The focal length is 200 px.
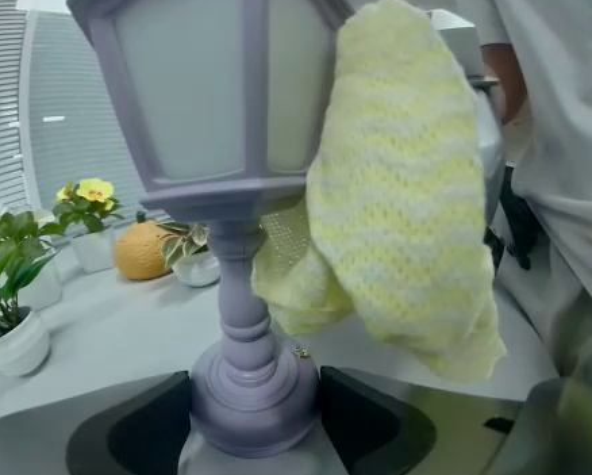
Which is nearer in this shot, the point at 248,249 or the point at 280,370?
the point at 248,249

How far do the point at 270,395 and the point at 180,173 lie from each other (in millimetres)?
110

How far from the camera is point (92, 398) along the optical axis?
3.2cm

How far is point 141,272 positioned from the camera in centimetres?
21.0

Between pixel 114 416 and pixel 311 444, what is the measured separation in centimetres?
8.7

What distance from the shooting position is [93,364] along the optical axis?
0.282 feet

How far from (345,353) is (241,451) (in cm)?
9.0

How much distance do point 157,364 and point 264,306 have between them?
103mm

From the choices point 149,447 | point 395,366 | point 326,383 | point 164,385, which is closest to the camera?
point 149,447

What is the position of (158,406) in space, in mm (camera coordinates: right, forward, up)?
(-45, 45, -58)

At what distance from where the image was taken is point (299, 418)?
0.072m

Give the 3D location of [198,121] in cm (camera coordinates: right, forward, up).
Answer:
(-1.7, 3.3, 2.2)

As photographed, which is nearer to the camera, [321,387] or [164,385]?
[164,385]

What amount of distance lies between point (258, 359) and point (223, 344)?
23 millimetres

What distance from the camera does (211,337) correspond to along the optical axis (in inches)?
5.25

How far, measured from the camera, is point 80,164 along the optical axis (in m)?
0.454

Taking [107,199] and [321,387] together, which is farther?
[107,199]

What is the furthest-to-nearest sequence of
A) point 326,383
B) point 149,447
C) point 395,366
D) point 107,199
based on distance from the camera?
1. point 107,199
2. point 395,366
3. point 326,383
4. point 149,447

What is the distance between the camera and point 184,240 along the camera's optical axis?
0.175m

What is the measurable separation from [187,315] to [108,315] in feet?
0.301

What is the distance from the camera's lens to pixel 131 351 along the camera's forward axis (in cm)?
10.8

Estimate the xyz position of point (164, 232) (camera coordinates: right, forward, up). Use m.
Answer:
(-0.167, 0.228, 0.011)

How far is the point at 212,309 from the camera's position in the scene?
0.169 metres
